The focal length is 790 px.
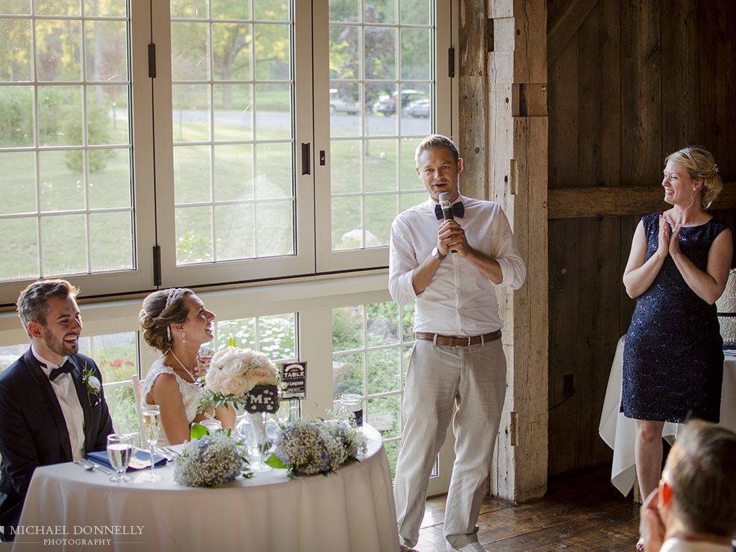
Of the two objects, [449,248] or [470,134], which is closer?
[449,248]

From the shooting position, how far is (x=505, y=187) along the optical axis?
4.01m

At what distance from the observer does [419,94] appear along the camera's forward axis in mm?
4166

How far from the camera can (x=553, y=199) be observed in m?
4.20

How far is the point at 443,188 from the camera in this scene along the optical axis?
10.9 feet

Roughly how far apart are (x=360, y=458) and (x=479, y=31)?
254 cm

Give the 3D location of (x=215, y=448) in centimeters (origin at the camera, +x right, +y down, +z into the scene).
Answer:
(-44, 50, 228)

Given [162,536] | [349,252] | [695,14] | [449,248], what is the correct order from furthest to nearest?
1. [695,14]
2. [349,252]
3. [449,248]
4. [162,536]

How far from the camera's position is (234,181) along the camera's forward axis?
3.70m

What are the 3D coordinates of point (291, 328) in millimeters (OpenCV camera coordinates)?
(-378, 261, 3894)

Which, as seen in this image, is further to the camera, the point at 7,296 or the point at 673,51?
the point at 673,51

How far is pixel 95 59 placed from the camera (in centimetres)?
334

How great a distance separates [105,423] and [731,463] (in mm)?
2165

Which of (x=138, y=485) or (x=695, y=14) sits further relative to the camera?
(x=695, y=14)

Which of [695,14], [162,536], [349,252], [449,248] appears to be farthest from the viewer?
[695,14]

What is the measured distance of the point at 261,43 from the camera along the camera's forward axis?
3686 millimetres

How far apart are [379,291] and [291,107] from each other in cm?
104

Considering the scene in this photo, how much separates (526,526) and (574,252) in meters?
1.55

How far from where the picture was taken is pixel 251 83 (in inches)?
145

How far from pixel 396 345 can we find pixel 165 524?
217 centimetres

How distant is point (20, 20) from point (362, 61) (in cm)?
158

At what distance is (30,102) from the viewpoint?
3238mm

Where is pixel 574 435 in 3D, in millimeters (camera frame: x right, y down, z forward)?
(1224, 947, 4658)
